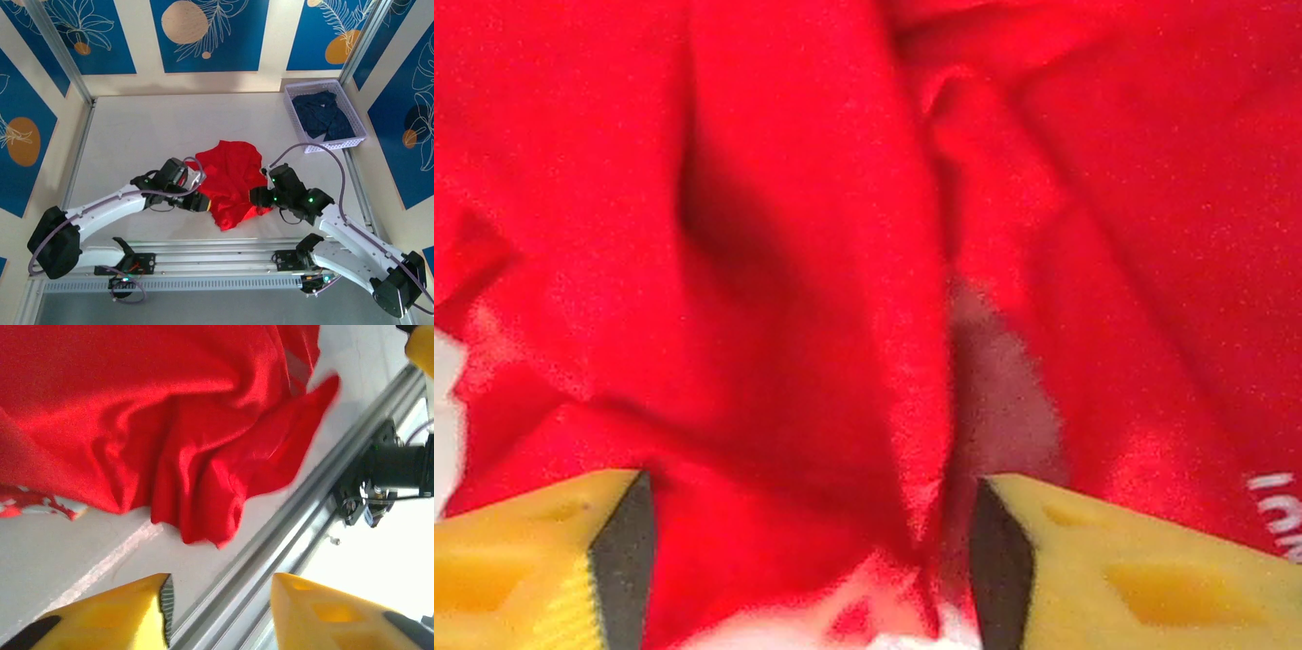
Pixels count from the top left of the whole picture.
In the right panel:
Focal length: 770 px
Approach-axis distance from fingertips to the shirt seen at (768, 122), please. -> For the fingertips to be even with the shirt seen at (768, 122), the arm must advance 4.0in.
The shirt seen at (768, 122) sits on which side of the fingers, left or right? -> To grasp the shirt seen at (768, 122), the jaws have to slide left.
